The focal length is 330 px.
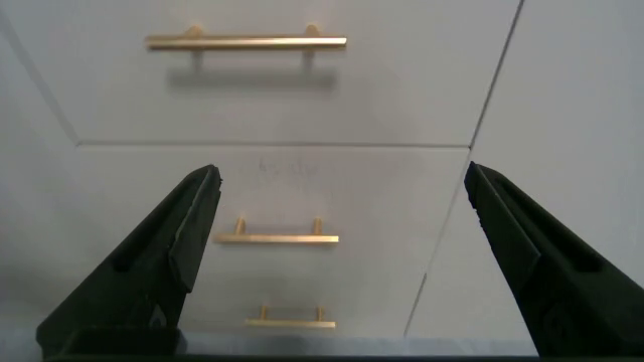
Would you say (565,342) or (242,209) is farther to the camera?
(242,209)

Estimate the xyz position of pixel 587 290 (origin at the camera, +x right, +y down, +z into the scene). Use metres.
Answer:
(0.057, 0.024, 0.070)

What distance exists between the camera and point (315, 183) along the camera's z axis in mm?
369

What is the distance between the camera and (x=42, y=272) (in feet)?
1.70

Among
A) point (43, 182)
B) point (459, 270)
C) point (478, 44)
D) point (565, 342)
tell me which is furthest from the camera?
point (459, 270)

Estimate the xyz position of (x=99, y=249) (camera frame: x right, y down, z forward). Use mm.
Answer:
(-312, 99, 462)

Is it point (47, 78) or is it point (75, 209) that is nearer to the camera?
point (47, 78)

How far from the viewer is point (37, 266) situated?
0.51 meters

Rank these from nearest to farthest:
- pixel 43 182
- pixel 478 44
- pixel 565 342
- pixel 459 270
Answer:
1. pixel 565 342
2. pixel 478 44
3. pixel 43 182
4. pixel 459 270

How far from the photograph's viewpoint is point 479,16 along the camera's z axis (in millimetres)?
252

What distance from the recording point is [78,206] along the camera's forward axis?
0.40 m

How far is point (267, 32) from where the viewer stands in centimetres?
25.9

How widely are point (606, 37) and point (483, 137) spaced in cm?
11.7

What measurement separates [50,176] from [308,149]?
28.8 cm

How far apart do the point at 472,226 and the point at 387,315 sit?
271mm

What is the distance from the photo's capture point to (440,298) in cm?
56.3

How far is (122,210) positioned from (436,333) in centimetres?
61.7

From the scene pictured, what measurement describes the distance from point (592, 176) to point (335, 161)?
289 mm

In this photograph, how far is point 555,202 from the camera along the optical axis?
0.40 metres

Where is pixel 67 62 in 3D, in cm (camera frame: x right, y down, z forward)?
(-21.0, -9.8, 27.3)

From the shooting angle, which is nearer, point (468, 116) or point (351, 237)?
point (468, 116)

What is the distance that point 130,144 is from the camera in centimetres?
33.1

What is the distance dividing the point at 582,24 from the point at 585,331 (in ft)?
0.93
